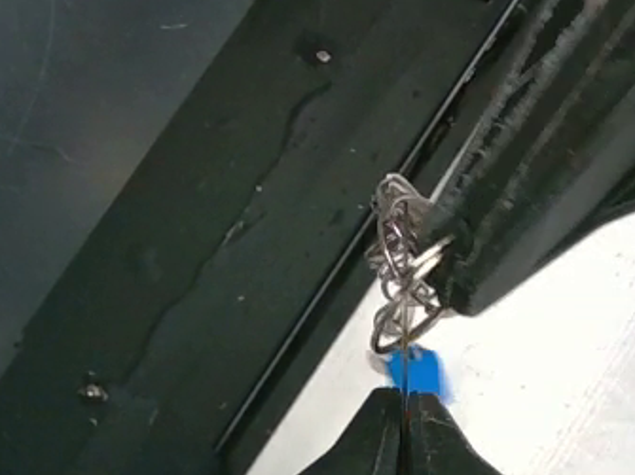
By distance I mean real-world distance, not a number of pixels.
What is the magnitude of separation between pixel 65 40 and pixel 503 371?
0.338m

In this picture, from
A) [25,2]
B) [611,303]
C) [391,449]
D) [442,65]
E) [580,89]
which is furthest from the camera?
[25,2]

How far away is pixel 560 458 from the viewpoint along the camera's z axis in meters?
0.408

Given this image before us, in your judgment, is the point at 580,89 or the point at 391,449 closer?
the point at 580,89

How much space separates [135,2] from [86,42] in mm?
39

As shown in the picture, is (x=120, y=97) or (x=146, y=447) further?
(x=120, y=97)

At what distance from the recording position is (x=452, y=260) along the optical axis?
102 mm

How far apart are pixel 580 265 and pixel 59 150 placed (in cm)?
32.3

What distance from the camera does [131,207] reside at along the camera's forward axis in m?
0.471

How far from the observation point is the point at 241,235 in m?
0.460

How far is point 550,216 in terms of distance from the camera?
9.7 centimetres

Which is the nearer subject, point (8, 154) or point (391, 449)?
point (391, 449)

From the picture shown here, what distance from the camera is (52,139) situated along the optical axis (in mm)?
487

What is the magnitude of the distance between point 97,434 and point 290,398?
0.114 m

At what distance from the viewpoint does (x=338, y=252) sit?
45.2cm

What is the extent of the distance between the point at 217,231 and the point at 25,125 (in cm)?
13.7

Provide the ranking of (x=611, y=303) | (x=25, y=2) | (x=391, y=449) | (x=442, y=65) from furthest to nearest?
1. (x=25, y=2)
2. (x=442, y=65)
3. (x=611, y=303)
4. (x=391, y=449)

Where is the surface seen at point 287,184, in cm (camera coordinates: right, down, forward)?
(-1.7, -3.1, 46.3)

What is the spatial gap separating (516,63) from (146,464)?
39.4cm

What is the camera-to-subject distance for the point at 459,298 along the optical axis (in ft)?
0.340

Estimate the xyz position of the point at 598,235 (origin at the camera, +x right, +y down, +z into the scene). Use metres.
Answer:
(0.168, -0.002, 0.434)

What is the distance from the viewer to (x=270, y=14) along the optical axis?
0.487 meters

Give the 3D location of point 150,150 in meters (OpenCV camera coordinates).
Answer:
(-0.099, -0.052, 0.477)
